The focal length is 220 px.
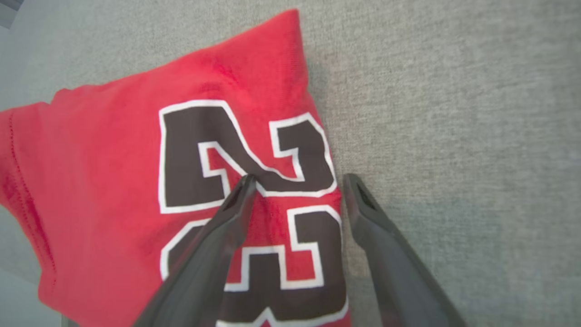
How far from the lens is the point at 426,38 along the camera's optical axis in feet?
0.28

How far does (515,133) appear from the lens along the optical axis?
7.2 cm

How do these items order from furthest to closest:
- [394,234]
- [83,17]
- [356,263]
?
[83,17] → [356,263] → [394,234]

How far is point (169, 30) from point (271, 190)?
12.7 centimetres

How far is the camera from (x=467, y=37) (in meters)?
0.08

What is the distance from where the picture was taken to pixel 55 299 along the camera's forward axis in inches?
5.51

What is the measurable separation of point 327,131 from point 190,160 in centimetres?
6.0

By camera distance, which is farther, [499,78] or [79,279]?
[79,279]

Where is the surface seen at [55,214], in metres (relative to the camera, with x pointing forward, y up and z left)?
(0.132, -0.033, 0.144)

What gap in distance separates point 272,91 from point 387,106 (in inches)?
1.80

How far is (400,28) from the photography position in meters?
0.09

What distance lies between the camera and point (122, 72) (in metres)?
0.15

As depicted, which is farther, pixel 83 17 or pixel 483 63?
pixel 83 17

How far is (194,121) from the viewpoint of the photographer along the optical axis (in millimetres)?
94

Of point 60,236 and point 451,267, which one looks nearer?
point 451,267

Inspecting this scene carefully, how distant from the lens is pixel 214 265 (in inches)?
2.63

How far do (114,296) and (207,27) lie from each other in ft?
0.51

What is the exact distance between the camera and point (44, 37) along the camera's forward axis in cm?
23.3

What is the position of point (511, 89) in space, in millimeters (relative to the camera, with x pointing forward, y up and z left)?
(73, 25, -76)

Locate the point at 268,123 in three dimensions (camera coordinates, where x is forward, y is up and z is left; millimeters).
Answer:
(87, 15, 8)

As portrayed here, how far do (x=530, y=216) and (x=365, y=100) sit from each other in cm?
6.8

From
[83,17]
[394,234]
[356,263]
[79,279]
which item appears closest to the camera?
[394,234]
